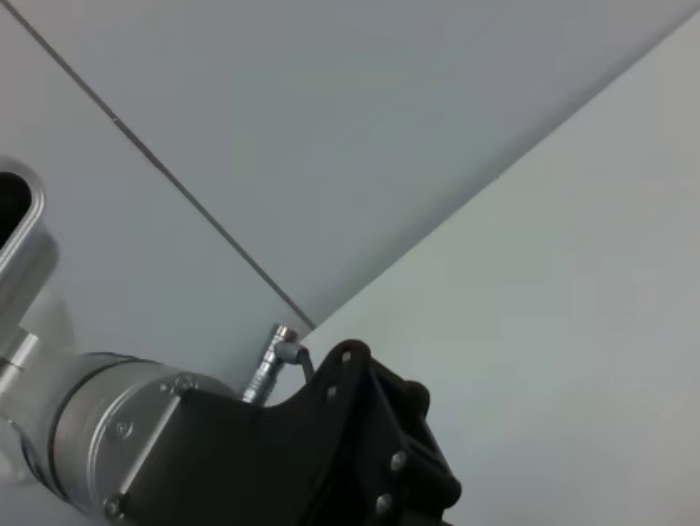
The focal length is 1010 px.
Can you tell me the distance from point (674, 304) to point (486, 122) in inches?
9.91

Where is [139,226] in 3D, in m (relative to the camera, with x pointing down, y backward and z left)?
(-0.025, -0.697, 0.145)

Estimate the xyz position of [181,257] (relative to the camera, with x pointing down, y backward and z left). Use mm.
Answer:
(-4, -716, 120)

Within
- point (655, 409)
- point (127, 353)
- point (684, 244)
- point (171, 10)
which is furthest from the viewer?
point (127, 353)

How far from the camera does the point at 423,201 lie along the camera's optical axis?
2.471 ft

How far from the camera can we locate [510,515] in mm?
516

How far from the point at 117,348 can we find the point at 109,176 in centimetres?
13.1

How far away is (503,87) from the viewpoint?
0.73 m

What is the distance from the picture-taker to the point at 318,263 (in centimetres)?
74.9

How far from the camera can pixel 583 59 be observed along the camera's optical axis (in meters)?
0.74

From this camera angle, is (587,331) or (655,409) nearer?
(655,409)

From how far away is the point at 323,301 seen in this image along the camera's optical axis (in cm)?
76.2

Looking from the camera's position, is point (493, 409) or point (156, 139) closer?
point (493, 409)

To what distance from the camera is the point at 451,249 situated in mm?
713

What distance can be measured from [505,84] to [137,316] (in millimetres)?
313

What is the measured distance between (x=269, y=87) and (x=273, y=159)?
5.1 centimetres

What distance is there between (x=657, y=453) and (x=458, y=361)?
0.560ft

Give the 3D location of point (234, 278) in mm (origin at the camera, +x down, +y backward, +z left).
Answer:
(11, -734, 84)

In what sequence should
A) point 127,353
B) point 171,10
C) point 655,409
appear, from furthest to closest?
point 127,353 > point 171,10 > point 655,409

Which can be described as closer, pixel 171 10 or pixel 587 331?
pixel 587 331

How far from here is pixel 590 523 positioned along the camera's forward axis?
0.47m

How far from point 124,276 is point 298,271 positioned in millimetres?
126

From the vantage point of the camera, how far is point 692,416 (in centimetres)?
47.5
